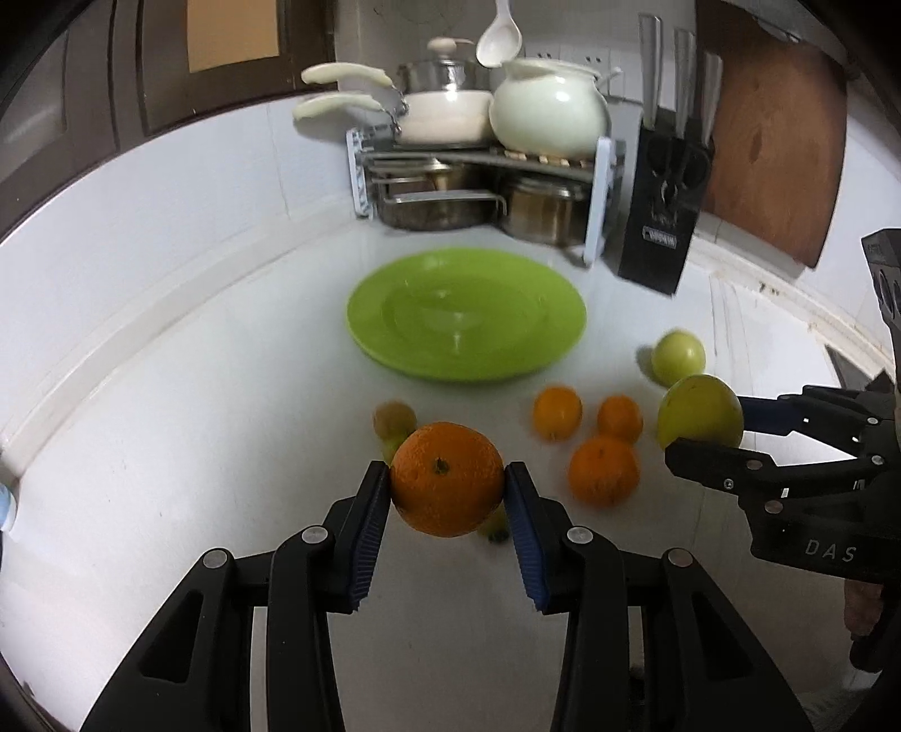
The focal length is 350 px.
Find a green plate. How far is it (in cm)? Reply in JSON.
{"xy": [466, 316], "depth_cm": 31.7}
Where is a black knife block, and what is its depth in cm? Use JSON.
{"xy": [668, 197], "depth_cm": 28.9}
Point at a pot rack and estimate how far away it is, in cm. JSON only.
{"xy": [477, 159], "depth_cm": 36.9}
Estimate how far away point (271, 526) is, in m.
0.178
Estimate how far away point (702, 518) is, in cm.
16.7
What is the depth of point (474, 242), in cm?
45.8
